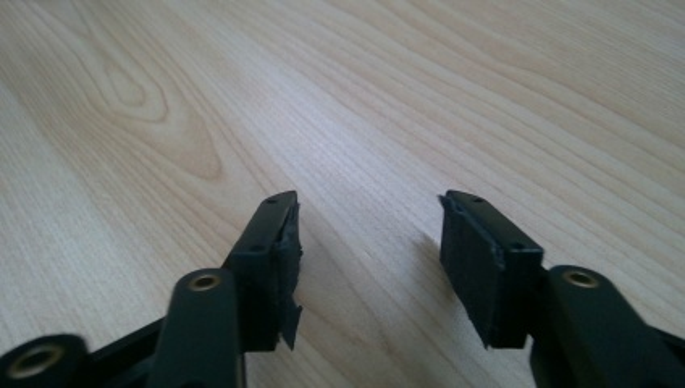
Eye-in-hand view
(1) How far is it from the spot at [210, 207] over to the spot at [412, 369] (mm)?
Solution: 80 millimetres
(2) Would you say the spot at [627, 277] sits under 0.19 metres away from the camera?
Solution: yes
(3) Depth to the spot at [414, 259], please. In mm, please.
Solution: 110 millimetres
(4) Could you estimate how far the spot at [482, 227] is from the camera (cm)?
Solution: 7.5 centimetres
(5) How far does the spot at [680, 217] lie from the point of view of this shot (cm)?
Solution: 11.8 centimetres
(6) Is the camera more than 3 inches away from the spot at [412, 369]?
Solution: yes
